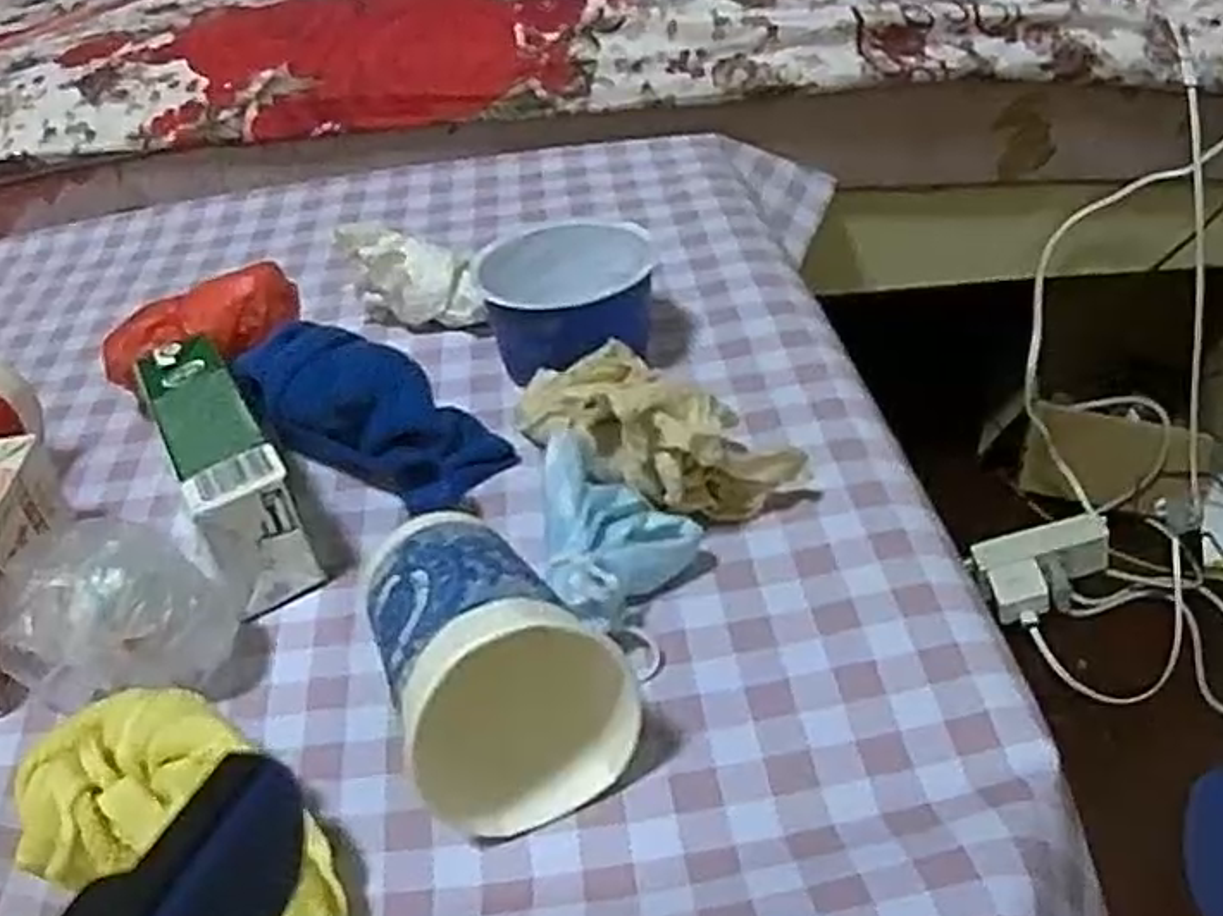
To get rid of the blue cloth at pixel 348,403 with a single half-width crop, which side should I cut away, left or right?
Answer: Left.
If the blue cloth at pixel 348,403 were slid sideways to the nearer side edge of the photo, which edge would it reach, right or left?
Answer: Left.
